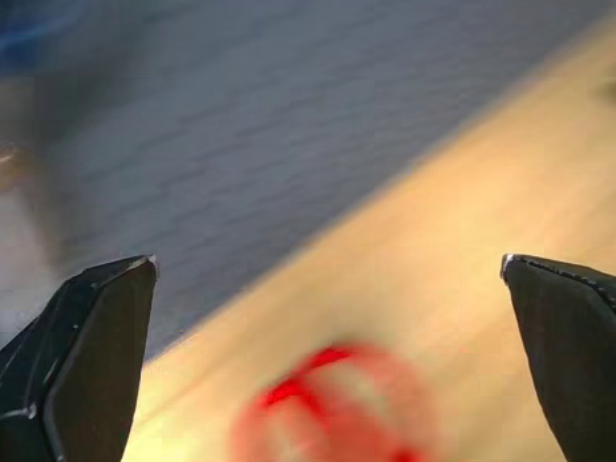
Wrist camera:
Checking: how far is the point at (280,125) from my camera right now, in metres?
About 0.27 metres.

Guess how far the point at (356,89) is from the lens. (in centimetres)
About 29 centimetres.

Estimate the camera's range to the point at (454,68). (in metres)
About 0.34 metres.

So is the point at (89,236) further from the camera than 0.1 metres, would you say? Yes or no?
Yes.

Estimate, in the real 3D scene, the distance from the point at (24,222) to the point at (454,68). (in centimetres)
About 27 centimetres.

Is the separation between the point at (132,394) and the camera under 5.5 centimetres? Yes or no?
No.

